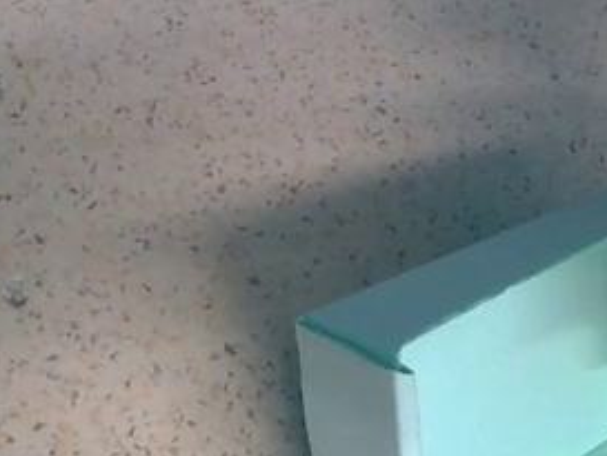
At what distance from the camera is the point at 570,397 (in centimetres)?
32.9

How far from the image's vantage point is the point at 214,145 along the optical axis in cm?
31.9

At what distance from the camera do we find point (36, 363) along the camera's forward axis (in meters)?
0.265

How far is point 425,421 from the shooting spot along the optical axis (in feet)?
0.966

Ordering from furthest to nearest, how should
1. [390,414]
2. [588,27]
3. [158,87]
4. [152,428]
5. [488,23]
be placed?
[588,27] > [488,23] > [158,87] > [152,428] > [390,414]

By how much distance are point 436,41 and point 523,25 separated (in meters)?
0.055

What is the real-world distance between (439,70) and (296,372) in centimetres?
15.5

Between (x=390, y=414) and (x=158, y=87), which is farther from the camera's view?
(x=158, y=87)

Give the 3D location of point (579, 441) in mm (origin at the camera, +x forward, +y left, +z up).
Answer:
(339, -101, -78)

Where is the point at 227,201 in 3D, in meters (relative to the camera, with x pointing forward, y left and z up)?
(0.314, 0.028, 0.010)

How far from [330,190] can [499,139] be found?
0.092 m

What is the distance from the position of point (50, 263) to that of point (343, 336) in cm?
10.2

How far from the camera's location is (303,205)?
327mm

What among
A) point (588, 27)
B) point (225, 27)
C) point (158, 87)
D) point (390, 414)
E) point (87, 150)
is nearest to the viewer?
point (390, 414)

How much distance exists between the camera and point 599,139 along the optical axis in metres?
0.410

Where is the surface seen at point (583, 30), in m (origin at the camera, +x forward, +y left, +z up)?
(0.434, -0.138, 0.098)

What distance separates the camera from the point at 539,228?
0.962ft

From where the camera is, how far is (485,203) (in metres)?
0.366

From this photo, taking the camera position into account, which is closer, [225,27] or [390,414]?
[390,414]

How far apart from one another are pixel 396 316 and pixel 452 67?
0.176 m

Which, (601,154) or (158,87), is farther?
(601,154)

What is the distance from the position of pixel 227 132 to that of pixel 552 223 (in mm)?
119

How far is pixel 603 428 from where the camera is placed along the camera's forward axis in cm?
34.4
